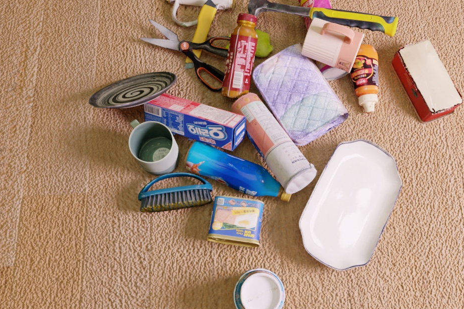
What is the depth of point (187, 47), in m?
0.982
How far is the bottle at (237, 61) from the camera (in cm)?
95.4
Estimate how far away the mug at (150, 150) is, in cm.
89.2
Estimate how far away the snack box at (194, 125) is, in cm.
90.7
